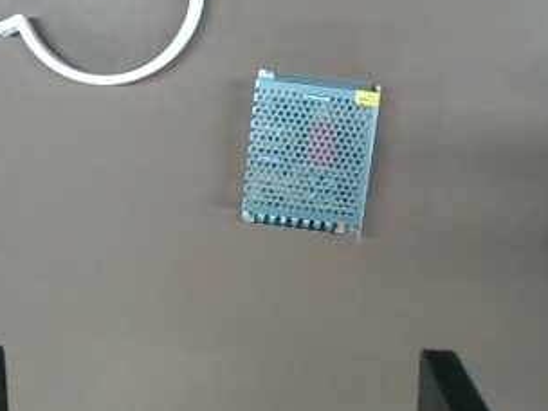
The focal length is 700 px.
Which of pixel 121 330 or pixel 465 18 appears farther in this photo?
pixel 121 330

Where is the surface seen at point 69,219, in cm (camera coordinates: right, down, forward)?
(-18.0, 1.1, 61.7)

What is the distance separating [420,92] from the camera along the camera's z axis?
0.586 meters

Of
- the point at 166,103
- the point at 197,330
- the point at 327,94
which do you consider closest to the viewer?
the point at 327,94

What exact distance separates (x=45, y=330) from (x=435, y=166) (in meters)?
0.375

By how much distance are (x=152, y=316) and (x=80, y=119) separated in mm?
186

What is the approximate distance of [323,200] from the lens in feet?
1.895

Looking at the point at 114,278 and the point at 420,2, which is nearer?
the point at 420,2

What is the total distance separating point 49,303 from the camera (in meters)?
0.635

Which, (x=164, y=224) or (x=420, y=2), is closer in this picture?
(x=420, y=2)

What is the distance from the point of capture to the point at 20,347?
2.116 ft

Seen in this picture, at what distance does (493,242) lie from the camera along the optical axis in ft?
2.017

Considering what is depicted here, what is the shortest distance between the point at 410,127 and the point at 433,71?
0.167ft

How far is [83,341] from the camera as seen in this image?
25.30 inches

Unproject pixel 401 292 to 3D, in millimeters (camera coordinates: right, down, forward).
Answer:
(111, 75, 627)

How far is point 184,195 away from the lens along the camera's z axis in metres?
0.610

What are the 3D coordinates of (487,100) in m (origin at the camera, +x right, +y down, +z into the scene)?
(0.180, -0.089, 0.587)

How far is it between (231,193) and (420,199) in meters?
0.163

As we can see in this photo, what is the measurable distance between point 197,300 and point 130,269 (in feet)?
0.213

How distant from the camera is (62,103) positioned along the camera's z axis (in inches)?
23.38

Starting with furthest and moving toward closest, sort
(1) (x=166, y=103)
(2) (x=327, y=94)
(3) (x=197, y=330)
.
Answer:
(3) (x=197, y=330), (1) (x=166, y=103), (2) (x=327, y=94)

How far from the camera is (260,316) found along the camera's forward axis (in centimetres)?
63.4

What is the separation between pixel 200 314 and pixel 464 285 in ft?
0.762
